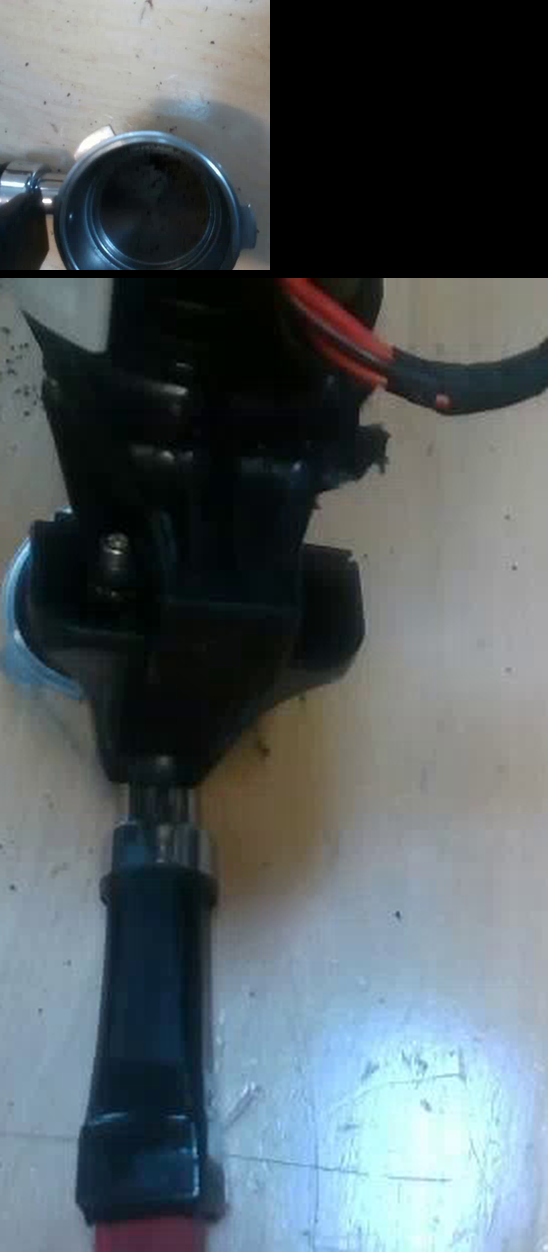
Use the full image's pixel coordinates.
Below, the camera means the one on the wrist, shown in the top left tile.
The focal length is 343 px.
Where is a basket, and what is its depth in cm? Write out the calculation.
Pixel: (148, 138)
Opposite edges: (55, 200), (238, 200)
Size in pixels = 238 - 55 = 183 px
Actual size ≈ 5.6 cm
Depth = focal length * actual size / size in pixels = 343 * 5.6 / 183 = 10.5 cm
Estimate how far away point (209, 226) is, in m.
0.127
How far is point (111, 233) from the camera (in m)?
0.131
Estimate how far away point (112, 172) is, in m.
0.129
